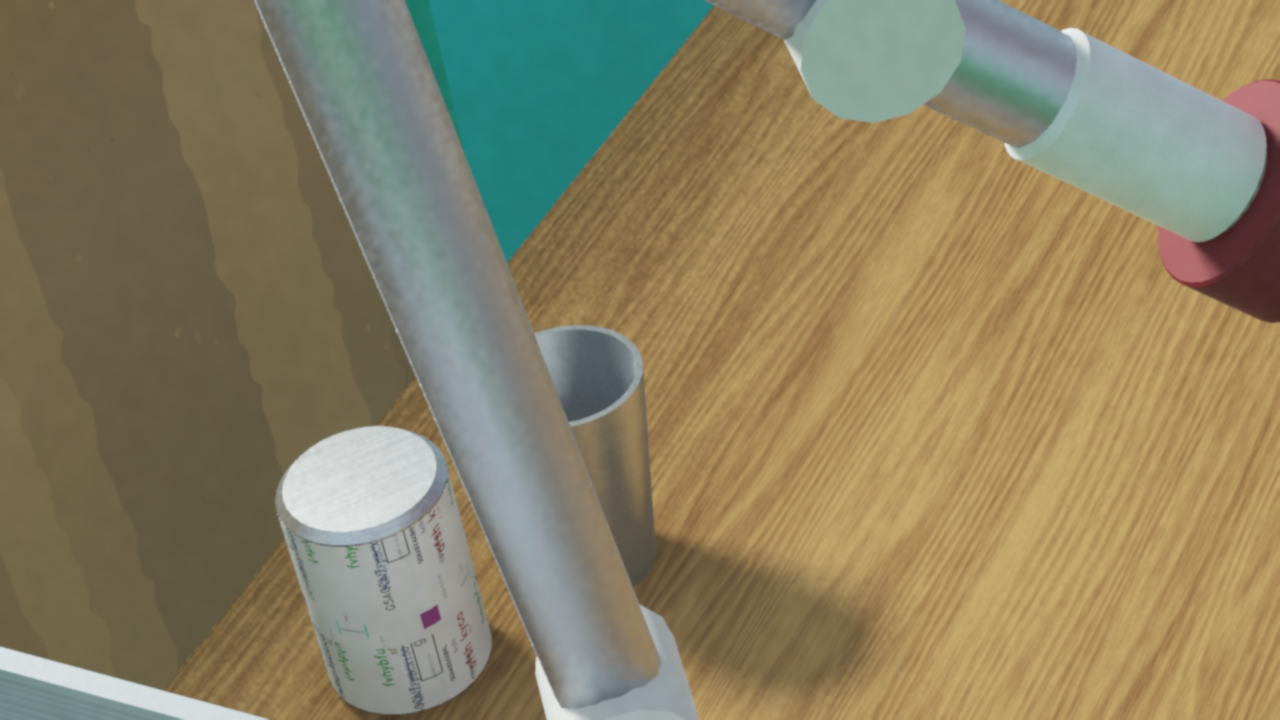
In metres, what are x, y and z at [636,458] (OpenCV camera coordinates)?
(-0.002, 0.043, 1.181)

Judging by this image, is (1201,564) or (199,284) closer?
(1201,564)

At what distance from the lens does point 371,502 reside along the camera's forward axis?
3.700ft

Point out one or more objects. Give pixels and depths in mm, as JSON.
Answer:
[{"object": "can", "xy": [385, 569], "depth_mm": 1126}]

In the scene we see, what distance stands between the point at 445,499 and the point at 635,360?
0.11m

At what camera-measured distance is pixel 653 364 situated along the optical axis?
4.421 feet

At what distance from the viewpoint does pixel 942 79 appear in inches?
33.08

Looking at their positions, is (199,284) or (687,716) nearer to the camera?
(687,716)

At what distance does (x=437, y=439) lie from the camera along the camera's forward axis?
4.355 feet

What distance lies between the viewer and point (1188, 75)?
1.47m

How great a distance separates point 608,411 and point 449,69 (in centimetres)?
72.2

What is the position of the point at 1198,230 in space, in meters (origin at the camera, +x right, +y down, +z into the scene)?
(0.184, -0.043, 0.892)

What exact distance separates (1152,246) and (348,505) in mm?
459

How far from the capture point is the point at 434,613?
115.1cm

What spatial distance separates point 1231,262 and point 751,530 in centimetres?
40.0

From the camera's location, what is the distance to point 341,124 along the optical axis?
2.585ft

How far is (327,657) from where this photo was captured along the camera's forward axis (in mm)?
1178

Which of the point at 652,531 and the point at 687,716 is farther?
the point at 652,531
